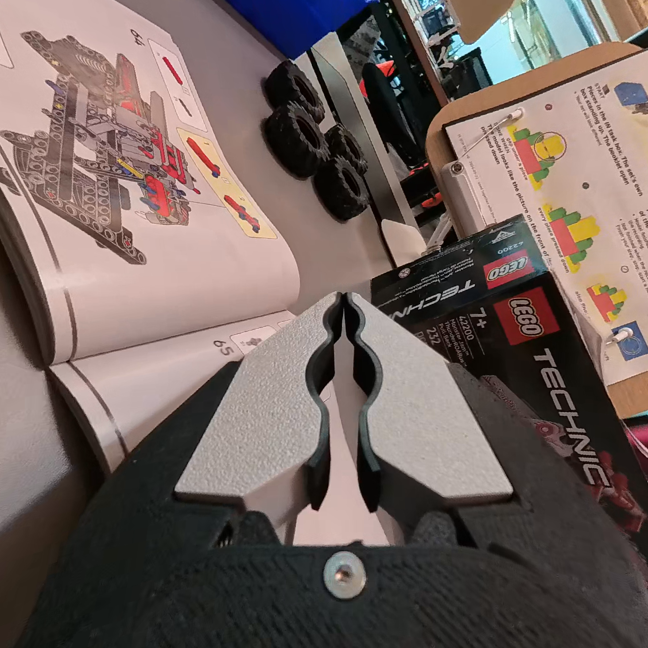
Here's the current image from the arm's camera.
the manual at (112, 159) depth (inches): 6.3
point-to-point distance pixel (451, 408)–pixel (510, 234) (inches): 9.2
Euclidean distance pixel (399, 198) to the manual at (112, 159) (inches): 17.7
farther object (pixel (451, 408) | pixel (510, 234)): pixel (510, 234)
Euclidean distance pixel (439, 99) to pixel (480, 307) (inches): 63.9
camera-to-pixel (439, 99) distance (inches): 58.9
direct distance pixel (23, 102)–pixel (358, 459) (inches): 7.0
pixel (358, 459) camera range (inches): 3.1
